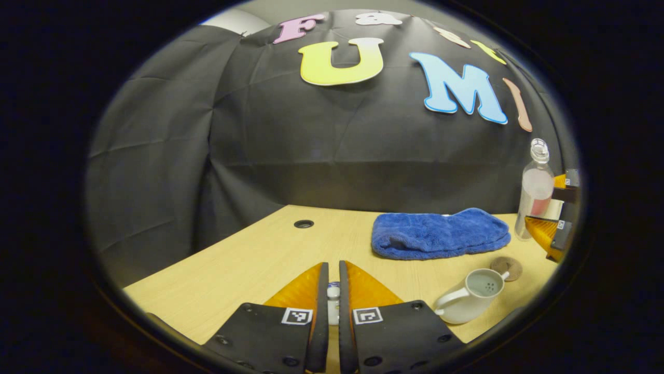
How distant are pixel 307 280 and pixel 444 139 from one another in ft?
1.826

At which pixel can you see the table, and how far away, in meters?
[249,259], 0.299 meters

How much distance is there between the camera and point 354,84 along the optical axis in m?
0.459

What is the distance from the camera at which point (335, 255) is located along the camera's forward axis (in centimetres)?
32.6

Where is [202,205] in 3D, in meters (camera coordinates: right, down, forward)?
(-0.576, 0.071, 0.563)

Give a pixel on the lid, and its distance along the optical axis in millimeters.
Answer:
(334, 299), 76 millimeters

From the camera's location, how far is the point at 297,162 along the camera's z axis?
0.594 meters

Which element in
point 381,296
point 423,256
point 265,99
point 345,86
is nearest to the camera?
point 381,296

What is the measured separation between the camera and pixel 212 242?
60.6 cm

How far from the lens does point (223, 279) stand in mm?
219

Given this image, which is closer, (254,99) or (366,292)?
(366,292)

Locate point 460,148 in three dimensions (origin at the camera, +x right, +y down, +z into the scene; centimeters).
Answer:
(41.6, -15.9, 40.6)

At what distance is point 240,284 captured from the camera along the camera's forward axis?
21.8 cm

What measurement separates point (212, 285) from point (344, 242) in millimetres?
318

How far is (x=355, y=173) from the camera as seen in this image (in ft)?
1.815

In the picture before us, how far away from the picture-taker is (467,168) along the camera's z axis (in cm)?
41.5

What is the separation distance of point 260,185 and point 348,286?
0.655m

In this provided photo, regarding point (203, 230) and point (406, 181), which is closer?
point (406, 181)

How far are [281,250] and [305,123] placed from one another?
0.466 metres
